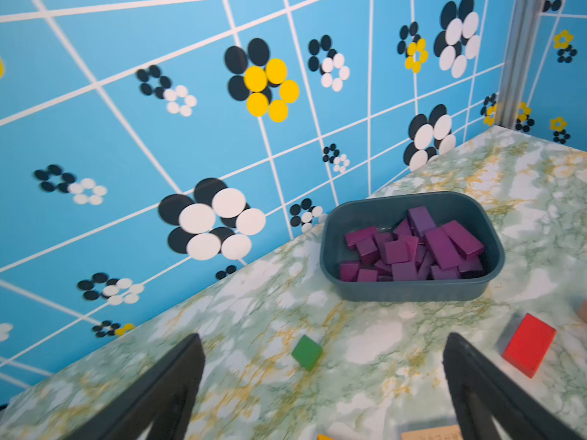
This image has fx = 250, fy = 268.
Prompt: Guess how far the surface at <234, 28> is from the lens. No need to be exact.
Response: about 32 cm

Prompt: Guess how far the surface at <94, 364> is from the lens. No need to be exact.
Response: about 46 cm

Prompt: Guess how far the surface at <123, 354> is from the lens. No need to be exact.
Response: about 45 cm

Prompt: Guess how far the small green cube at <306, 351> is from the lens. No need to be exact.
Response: about 34 cm

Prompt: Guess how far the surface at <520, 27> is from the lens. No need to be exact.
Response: about 47 cm

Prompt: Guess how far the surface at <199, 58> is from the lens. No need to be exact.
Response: about 32 cm

